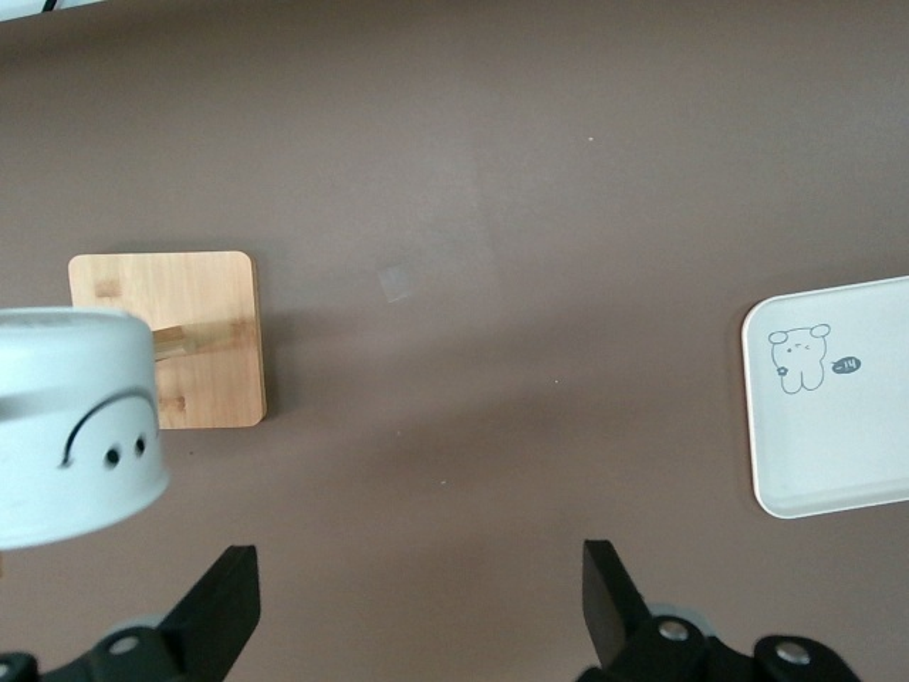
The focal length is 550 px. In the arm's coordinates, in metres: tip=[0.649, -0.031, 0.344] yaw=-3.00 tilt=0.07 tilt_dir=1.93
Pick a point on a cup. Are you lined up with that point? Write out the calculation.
Cup: pixel (71, 426)
Spot straight below the gripper: (442, 357)
Offset right in the picture ≈ -0.150 m
Offset up in the picture ≈ 0.022 m, after correcting for the viewing angle (in raw pixels, the point is below the landing spot)
Picture right, in the arm's axes = (cos(yaw), sin(yaw)) = (cos(-3.00), sin(-3.00)) = (-0.990, -0.141)
Picture up, in the arm's axes = (-sin(yaw), cos(yaw)) = (0.141, -0.990)
Move = offset right · picture right + offset up · picture up = -0.150 · (-0.990, -0.141) + 0.022 · (0.141, -0.990) = (0.152, -0.001) m
Goal = tip + move = (0.649, -0.031) + (0.152, -0.001) = (0.801, -0.032) m
Distance to move = √(0.152² + (-0.001)²) = 0.152 m
Lined up (within 0.02 m)? 0.152 ≥ 0.02, so no
